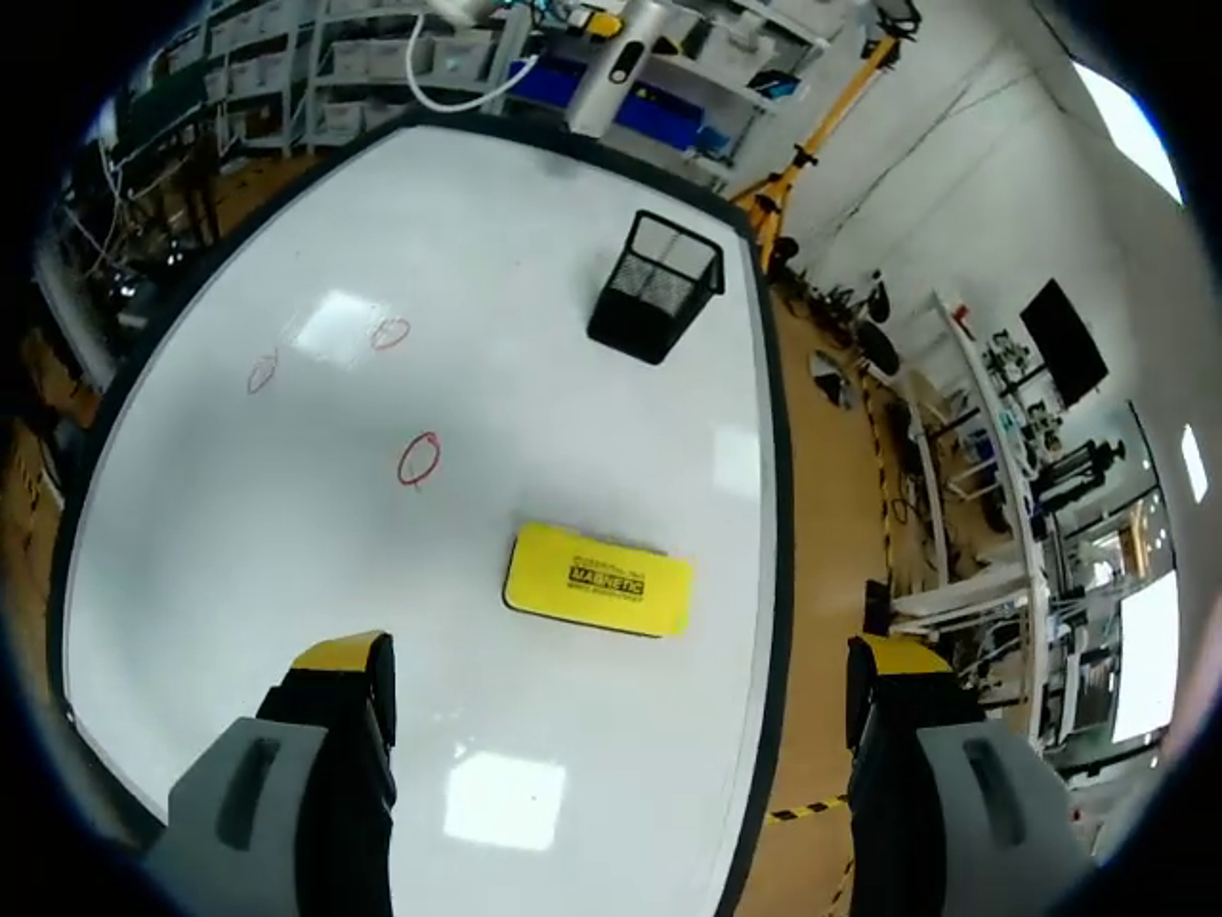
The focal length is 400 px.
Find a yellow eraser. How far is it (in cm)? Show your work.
Pixel: (569, 577)
Opposite edges: (591, 624), (609, 544)
Span in the image = √((609 - 591)² + (624 - 544)²) = 82 px
Real span ≈ 4.7 cm
Depth = focal length · real span / span in the image = 400 · 4.7 / 82 = 22.9 cm
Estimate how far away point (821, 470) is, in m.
1.60
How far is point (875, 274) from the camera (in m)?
2.10
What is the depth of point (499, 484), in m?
0.25
